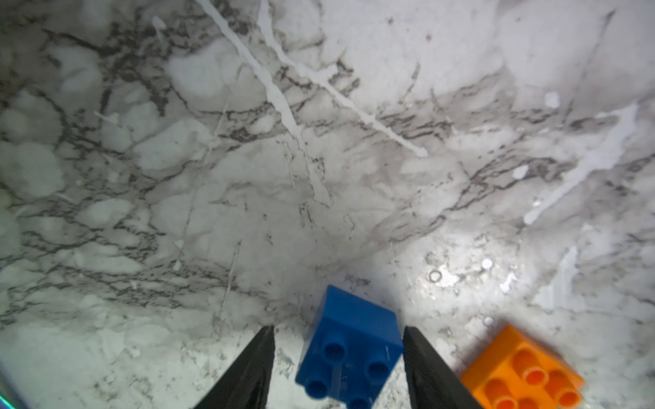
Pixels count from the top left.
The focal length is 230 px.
### Which way, and how far, should the hand shift sideways to be centered on the blue brick at (348, 348)? In millimetres, please. Leave out the unit. Count left as positive.
-4

